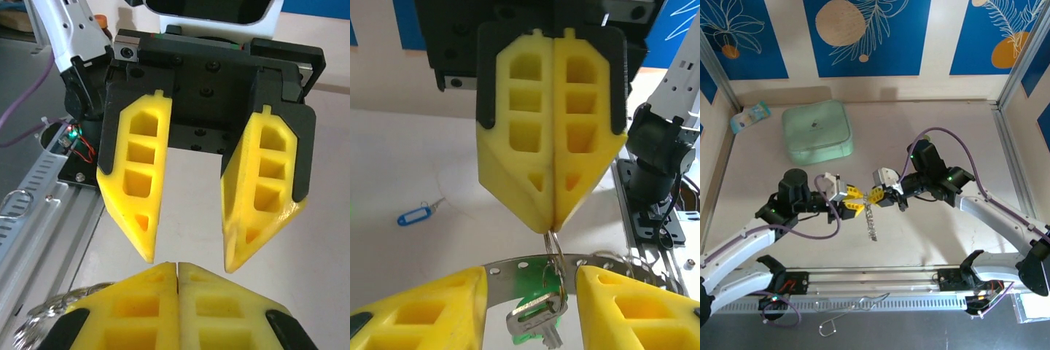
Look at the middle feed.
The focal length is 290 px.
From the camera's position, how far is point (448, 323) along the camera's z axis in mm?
62

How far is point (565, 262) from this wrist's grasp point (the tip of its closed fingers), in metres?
0.018

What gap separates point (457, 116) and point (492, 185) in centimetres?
71.5

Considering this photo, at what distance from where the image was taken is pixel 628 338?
55 mm

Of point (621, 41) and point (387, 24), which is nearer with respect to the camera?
point (621, 41)

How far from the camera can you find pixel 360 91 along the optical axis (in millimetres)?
762

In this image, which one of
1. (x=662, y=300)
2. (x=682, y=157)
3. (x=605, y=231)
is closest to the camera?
(x=662, y=300)

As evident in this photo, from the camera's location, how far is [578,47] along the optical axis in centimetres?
9.7

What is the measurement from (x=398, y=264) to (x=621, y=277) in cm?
34.2

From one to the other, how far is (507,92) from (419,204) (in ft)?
1.286

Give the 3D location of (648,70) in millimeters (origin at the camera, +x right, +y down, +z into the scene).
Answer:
(285, -241, 653)

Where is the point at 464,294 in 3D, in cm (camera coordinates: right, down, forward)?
(-1.5, 3.1, 7.4)

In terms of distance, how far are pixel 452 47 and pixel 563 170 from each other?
7.5cm

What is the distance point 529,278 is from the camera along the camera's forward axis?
0.106 m

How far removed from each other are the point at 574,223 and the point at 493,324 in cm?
18.3

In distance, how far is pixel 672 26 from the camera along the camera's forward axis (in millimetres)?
598

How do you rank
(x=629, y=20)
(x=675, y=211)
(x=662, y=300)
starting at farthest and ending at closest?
(x=675, y=211) > (x=629, y=20) > (x=662, y=300)

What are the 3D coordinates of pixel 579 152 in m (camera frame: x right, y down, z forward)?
(0.019, -0.008, 0.100)

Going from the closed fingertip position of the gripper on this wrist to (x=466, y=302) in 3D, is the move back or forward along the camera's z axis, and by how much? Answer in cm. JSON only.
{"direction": "back", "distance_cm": 2.3}

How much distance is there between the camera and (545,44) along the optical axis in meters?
0.096

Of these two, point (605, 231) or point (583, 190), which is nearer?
point (583, 190)

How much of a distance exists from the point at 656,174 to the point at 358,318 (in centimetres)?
41.5

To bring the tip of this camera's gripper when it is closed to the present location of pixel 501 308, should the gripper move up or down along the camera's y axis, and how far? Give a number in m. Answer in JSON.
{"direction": "down", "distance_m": 0.113}

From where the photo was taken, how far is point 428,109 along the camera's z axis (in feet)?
2.520

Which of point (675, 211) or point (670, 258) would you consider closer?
point (670, 258)

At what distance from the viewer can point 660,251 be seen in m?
0.384

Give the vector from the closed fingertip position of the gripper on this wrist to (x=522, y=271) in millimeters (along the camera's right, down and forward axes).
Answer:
(-3, 0, 11)
